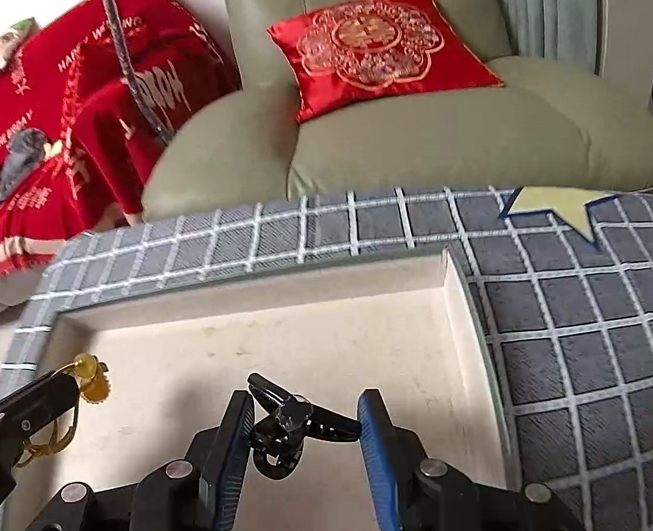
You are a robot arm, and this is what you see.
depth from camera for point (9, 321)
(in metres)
1.157
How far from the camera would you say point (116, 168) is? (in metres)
0.663
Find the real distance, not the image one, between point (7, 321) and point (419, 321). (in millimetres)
1809
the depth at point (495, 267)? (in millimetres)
218
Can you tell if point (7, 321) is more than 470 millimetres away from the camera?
Yes
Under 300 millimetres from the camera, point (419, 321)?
Yes
